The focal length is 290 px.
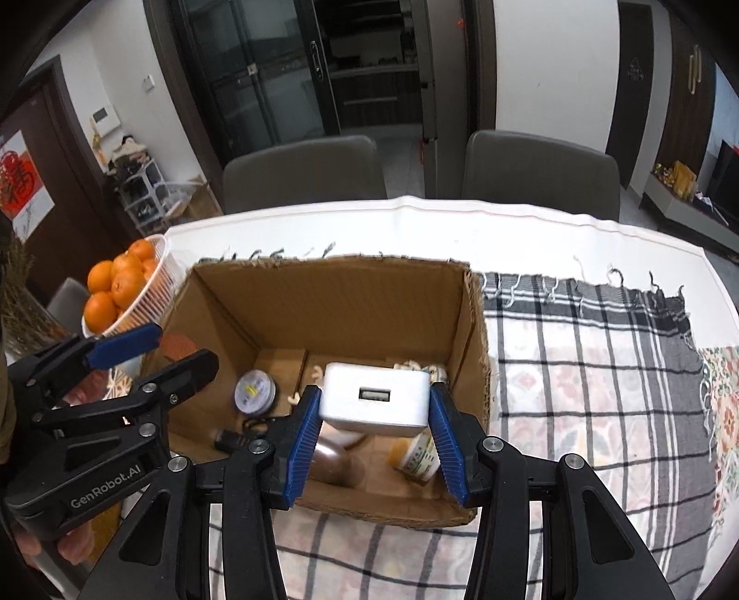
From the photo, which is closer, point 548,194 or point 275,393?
point 275,393

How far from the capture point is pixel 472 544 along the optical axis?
0.184m

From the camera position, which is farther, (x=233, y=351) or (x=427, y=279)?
(x=233, y=351)

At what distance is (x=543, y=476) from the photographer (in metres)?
0.062

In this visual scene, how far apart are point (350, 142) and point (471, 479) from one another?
54.1 centimetres

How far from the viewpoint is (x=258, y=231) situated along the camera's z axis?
499mm

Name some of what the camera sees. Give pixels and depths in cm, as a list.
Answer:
- white charger (376, 397): 10.6 cm

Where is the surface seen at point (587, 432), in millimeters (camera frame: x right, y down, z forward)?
(226, 121, 221)

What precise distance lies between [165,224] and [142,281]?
1450 mm

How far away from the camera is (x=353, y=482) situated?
224 millimetres

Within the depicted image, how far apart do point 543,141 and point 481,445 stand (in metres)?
0.603

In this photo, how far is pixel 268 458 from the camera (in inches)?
2.80

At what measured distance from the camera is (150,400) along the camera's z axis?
84 mm

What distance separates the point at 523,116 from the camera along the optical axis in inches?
34.18

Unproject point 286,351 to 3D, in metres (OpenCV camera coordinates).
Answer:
(-0.100, 0.039, 0.314)

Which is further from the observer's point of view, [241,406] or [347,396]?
[241,406]

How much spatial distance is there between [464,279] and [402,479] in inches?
7.20

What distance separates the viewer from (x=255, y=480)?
0.200ft
